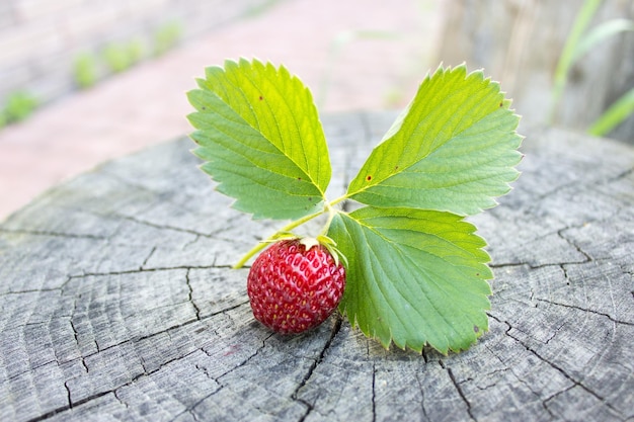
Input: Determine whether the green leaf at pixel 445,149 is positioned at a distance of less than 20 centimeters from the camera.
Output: nope
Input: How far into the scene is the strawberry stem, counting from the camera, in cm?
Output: 25.4
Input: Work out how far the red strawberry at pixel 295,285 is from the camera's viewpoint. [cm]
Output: 24.4
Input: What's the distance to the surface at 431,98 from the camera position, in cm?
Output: 25.5
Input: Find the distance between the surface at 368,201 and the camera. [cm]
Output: 25.8
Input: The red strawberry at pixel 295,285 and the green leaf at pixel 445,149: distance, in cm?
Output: 5.4
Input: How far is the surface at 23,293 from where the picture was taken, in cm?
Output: 28.2
